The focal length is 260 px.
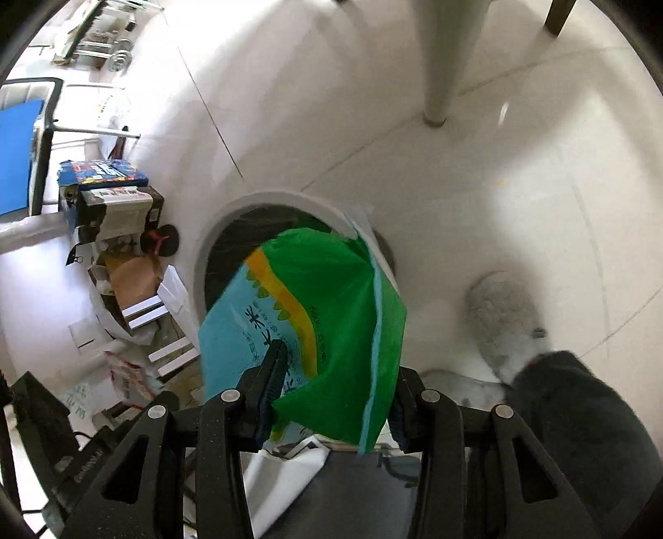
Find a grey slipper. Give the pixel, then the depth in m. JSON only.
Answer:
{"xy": [502, 319], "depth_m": 0.365}

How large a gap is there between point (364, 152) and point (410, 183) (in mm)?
97

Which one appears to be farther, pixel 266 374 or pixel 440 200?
pixel 440 200

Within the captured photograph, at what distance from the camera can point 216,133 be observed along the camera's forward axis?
495mm

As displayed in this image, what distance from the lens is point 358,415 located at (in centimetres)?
7.8

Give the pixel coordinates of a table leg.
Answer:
[439, 62]

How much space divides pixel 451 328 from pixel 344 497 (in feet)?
1.537

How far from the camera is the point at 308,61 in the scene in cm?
38.0

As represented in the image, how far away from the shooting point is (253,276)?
0.112 metres

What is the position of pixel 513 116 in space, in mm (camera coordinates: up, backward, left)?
(284, -288, -322)

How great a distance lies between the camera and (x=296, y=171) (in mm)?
456

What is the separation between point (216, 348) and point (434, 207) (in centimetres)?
39.1

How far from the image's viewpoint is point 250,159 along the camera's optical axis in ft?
1.584

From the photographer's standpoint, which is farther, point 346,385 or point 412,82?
point 412,82

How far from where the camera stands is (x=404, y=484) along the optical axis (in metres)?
0.432

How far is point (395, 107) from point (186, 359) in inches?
31.24

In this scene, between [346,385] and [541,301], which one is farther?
[541,301]

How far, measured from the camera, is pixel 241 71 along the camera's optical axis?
0.432 m

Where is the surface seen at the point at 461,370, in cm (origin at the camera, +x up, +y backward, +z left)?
(-18.4, -44.0, -26.5)
